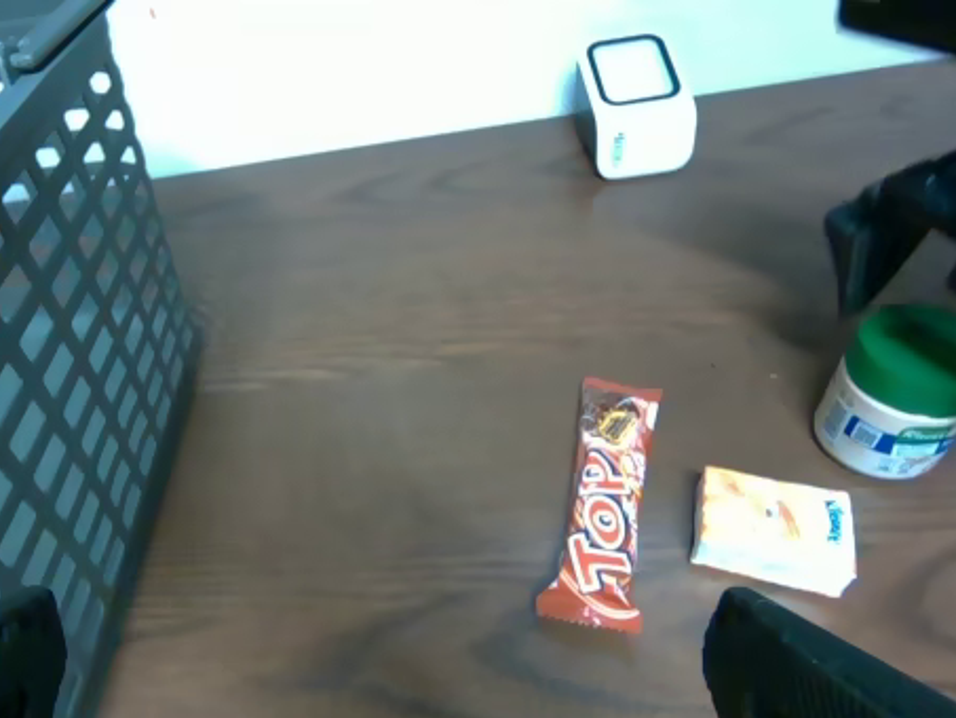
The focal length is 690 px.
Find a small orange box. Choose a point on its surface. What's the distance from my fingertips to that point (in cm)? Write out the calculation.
Where the fingertips would meet: at (372, 623), depth ≈ 9.5 cm
Small orange box: at (775, 524), depth ≈ 36.1 cm
Ahead = object depth - fingertip depth = 36.1 - 9.5 = 26.6 cm
Right of the fingertips ≈ 21.1 cm
Down from the fingertips ≈ 4.3 cm
Distance = sqrt(ahead^2 + right^2 + down^2) = sqrt(26.6^2 + 21.1^2 + 4.3^2) = 34.2 cm
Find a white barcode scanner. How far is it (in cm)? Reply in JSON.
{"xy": [638, 106], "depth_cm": 60.3}
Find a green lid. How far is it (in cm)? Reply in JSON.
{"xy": [906, 391], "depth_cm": 34.8}
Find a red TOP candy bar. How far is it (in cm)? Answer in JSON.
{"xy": [606, 507], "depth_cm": 39.0}
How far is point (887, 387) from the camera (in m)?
0.353
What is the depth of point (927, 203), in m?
0.305
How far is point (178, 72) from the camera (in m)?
0.694
